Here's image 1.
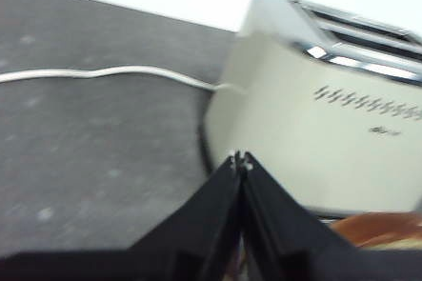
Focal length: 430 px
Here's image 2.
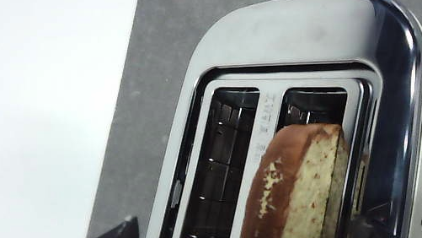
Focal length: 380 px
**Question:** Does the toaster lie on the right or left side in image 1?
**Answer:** right

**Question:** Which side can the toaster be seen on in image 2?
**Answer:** right

